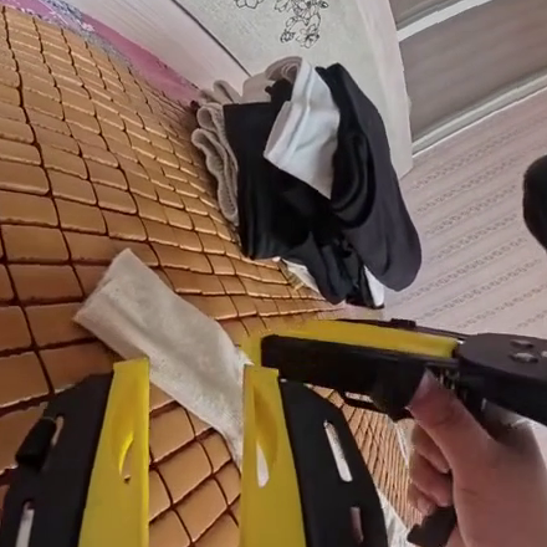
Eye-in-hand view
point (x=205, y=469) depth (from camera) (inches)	6.3
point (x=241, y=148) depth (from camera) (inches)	15.0
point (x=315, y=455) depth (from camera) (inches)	3.1
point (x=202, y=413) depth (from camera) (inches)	7.0
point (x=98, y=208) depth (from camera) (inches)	7.9
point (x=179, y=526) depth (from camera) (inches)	4.9
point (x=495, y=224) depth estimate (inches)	60.8
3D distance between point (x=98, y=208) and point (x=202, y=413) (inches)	5.5
